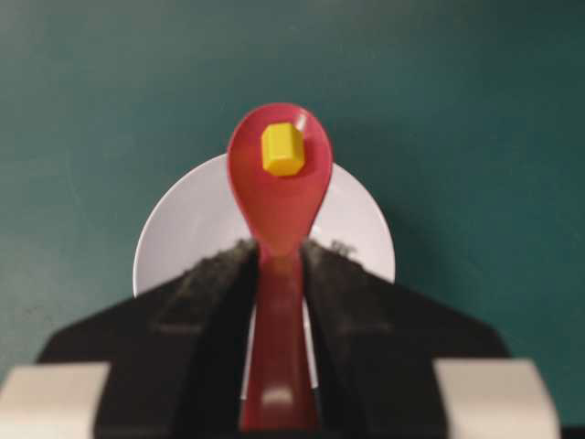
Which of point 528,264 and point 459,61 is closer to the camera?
point 528,264

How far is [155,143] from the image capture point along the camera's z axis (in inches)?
17.18

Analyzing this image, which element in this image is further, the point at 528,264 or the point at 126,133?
the point at 126,133

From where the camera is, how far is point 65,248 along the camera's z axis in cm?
41.8

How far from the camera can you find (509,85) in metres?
0.424

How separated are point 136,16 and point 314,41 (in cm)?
14.5

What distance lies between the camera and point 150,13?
18.59 inches

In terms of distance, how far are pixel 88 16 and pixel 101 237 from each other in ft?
0.616

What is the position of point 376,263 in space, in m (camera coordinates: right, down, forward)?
(0.049, 0.020, 0.336)

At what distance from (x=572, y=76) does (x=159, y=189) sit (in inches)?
12.01

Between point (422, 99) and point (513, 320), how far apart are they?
16.7 cm

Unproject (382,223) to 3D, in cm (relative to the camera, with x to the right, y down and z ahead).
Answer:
(5.2, -0.2, 32.7)

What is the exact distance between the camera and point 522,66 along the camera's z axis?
16.86 inches

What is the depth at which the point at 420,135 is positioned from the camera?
420 mm

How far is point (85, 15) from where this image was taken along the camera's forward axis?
0.477 m

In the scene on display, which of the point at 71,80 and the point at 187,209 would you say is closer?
the point at 187,209

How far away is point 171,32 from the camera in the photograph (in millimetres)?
465

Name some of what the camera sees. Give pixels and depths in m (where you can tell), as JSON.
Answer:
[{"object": "block", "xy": [281, 151]}, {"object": "bowl", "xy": [175, 238], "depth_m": 0.362}, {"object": "spoon", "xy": [279, 192]}]
